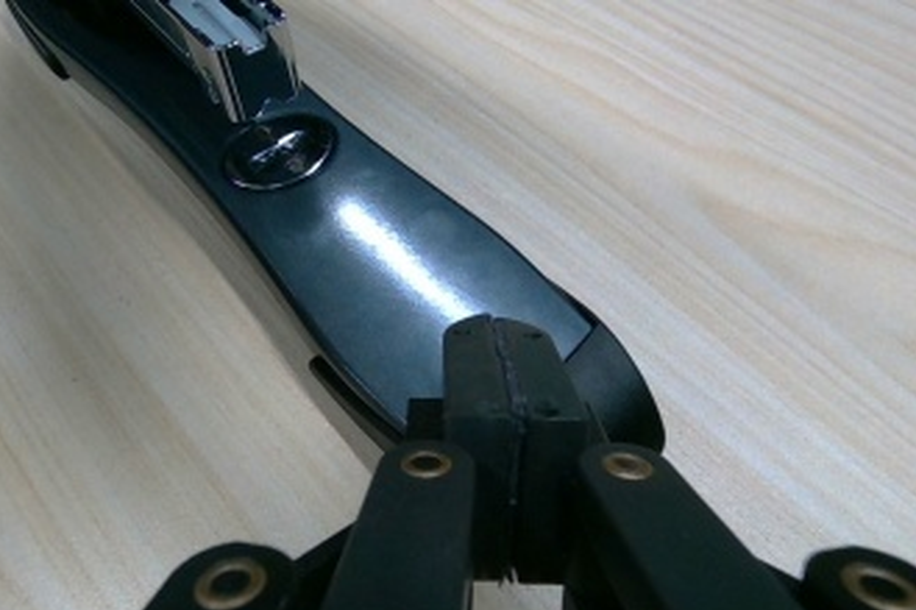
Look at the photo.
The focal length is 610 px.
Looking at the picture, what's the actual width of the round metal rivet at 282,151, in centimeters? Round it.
3cm.

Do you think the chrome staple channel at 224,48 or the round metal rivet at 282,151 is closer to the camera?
The chrome staple channel.

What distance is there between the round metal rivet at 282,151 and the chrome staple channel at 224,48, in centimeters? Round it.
3cm.

